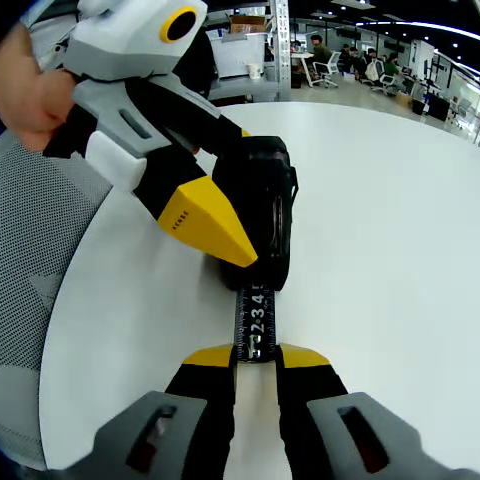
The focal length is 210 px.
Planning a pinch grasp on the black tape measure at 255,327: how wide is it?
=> 0.022 metres
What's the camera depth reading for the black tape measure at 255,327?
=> 0.112 metres
